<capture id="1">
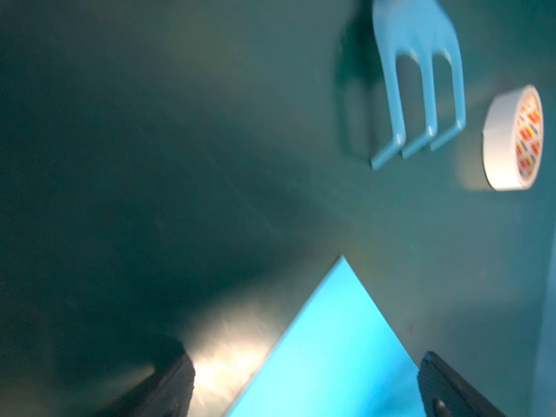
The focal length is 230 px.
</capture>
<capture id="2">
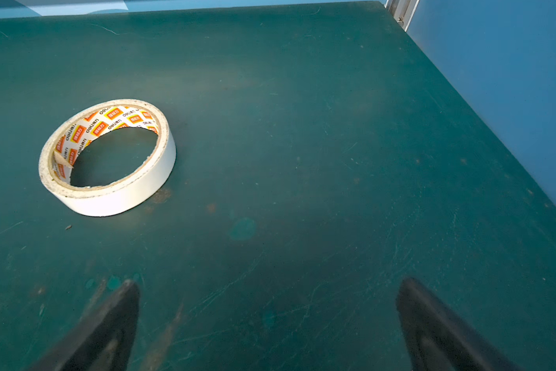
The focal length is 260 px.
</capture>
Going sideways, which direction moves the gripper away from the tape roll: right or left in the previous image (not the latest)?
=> Left
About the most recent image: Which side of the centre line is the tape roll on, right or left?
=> Left
